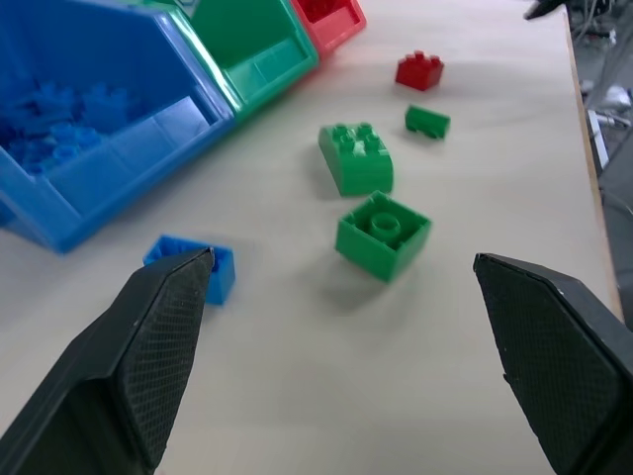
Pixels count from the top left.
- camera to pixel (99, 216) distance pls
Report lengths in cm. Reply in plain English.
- From where the picture was taken, pixel (99, 216) is about 16.7 cm away.
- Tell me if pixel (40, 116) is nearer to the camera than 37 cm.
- yes
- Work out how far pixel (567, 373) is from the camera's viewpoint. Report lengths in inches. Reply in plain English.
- Pixel (567, 373) has a depth from the camera of 2.6 in.
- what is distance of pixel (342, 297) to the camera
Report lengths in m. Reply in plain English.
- Looking through the camera, pixel (342, 297) is about 0.173 m away.
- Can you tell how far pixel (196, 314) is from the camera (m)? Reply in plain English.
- The camera sees pixel (196, 314) at a depth of 0.090 m.
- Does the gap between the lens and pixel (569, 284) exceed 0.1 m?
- no
